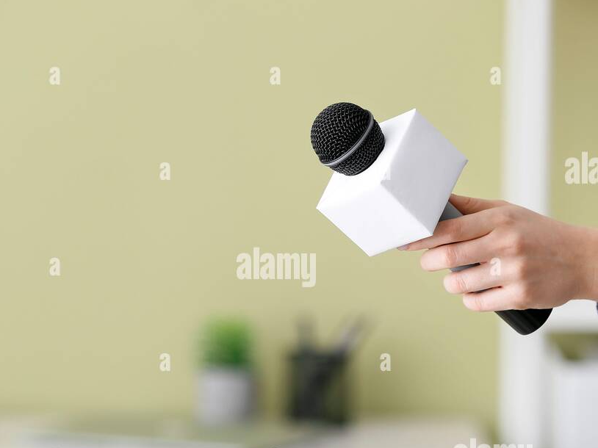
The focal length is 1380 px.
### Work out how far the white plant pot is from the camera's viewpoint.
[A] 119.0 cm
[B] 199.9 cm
B

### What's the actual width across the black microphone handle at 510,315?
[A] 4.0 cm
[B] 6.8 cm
A

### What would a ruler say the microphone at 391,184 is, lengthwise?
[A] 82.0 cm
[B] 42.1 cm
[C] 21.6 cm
C

